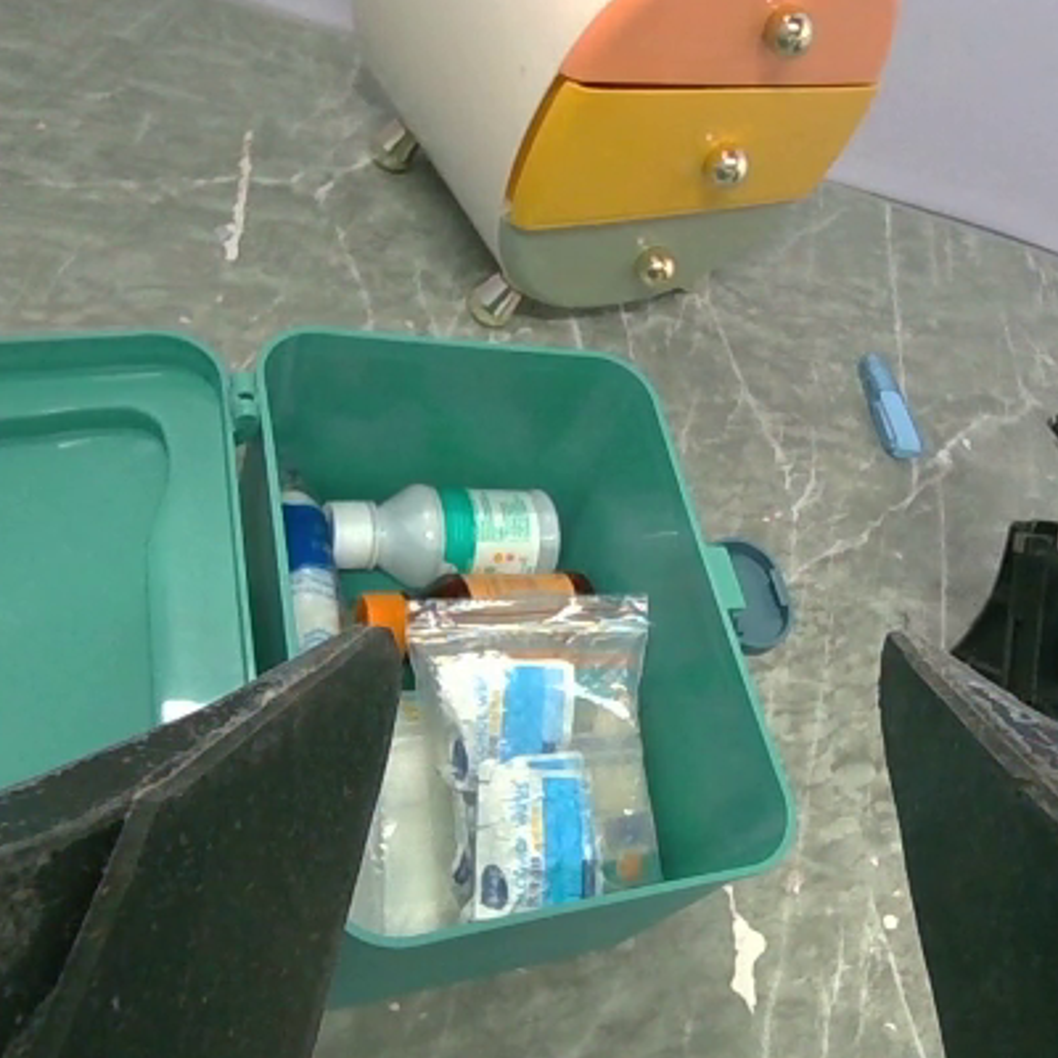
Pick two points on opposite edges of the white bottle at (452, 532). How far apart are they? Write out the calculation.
True size ≈ 9.7 cm
Edge pixels: (334, 547), (557, 519)
Size in pixels = √((557 − 334)² + (547 − 519)²) = 225 px
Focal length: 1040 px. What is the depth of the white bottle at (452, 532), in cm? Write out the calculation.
Depth = focal length × true size / size in pixels = 1040 × 9.7 / 225 = 44.8 cm
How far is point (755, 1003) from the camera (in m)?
0.438
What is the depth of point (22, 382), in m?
0.340
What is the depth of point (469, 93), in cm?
47.9
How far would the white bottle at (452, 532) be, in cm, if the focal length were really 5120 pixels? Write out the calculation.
Depth = focal length × true size / size in pixels = 5120 × 9.7 / 225 = 220.7 cm
